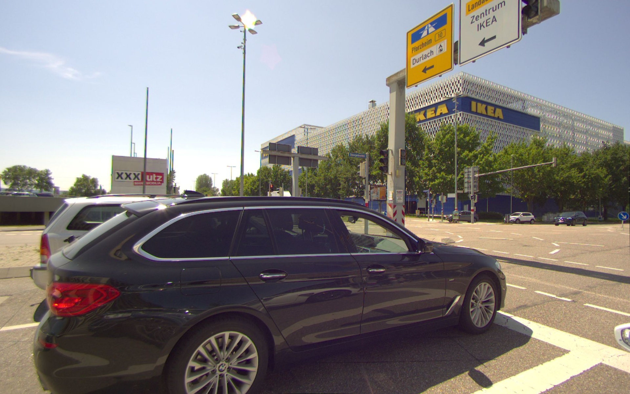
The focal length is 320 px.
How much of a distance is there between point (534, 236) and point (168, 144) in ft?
141

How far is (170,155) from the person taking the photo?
52101 millimetres

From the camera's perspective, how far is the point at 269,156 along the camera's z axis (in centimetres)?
2766

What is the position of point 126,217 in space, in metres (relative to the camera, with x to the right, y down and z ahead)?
(-1.29, 0.12, 2.19)

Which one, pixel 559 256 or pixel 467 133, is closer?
pixel 559 256

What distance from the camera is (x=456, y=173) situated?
49407mm

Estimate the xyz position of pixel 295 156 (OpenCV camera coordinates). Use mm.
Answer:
(-1950, -3583, 28228)

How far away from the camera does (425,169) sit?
53.2 m

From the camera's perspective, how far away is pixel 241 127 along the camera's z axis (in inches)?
914

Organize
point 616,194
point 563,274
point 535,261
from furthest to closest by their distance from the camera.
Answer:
point 616,194 > point 535,261 > point 563,274

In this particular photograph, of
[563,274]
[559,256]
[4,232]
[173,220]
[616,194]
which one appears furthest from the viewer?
[616,194]

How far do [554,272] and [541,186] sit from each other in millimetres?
57992

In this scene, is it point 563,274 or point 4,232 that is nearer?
point 563,274

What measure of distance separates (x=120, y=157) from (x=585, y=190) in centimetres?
7903

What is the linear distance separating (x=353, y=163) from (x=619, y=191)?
55234 millimetres

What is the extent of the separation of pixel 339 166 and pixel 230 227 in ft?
239

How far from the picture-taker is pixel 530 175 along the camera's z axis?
51.0 m

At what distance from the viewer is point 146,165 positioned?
33455 millimetres

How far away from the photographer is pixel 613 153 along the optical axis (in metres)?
66.3

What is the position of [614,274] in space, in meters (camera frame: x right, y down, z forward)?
(6.18, 1.51, 6.73)

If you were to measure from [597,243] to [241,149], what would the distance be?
20104mm

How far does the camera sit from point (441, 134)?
5371cm
